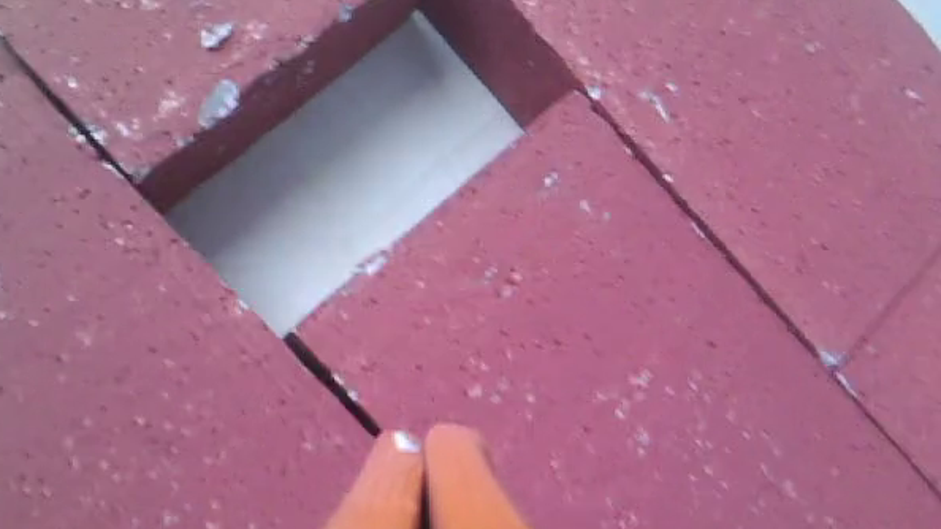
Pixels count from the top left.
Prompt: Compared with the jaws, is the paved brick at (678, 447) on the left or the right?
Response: Right.

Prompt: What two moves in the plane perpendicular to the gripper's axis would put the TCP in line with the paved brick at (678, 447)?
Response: 75 mm to the right, 57 mm down.

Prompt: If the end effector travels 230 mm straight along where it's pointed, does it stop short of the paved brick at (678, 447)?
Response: No.

